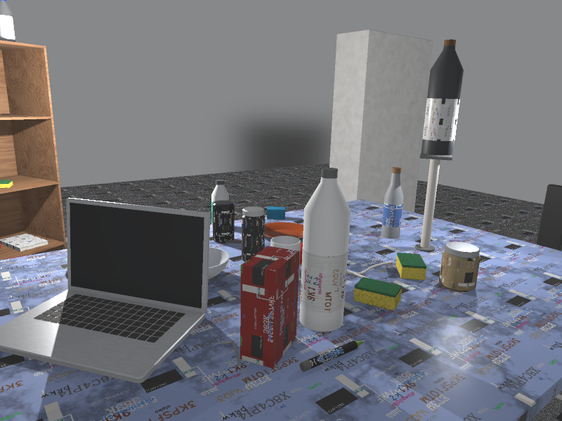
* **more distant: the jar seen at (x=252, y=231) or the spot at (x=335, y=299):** the jar seen at (x=252, y=231)
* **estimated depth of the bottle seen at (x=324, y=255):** 79.1 cm
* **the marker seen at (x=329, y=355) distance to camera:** 73.1 cm
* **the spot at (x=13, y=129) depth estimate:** 216.8 cm
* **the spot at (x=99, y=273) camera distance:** 92.3 cm
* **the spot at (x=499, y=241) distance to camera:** 140.9 cm
